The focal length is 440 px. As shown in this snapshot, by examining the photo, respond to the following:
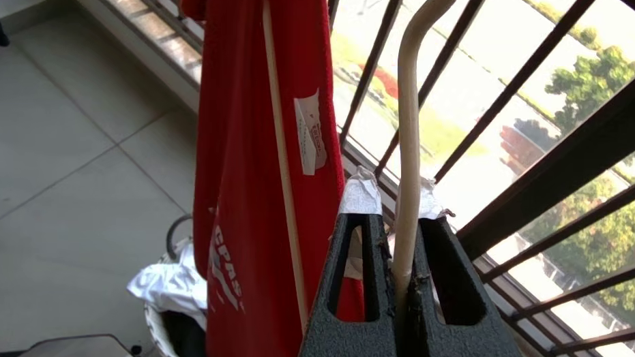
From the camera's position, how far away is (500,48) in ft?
2.28

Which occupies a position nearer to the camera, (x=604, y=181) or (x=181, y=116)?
(x=604, y=181)

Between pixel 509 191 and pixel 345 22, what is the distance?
1.538 feet

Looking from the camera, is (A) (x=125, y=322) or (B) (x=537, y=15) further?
(A) (x=125, y=322)

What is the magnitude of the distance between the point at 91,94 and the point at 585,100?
1471 mm

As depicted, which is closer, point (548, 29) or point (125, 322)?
point (548, 29)

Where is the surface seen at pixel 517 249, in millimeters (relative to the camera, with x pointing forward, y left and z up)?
(938, -444, -158)

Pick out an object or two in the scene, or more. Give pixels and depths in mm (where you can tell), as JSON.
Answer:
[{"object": "hanger", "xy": [408, 114]}, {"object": "laundry basket", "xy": [174, 339], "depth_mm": 953}]

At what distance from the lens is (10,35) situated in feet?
5.28

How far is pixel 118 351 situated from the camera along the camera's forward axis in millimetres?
965

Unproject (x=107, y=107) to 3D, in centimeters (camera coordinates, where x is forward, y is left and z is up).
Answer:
(152.0, 69.4, 23.4)

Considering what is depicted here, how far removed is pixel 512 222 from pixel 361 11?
1.719ft

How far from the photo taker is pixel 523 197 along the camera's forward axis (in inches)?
32.44

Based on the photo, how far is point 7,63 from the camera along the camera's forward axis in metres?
1.56

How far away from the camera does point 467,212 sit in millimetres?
1017

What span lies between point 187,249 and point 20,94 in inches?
36.49

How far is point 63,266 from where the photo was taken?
4.121 feet

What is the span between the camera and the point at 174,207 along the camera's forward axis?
1371 mm
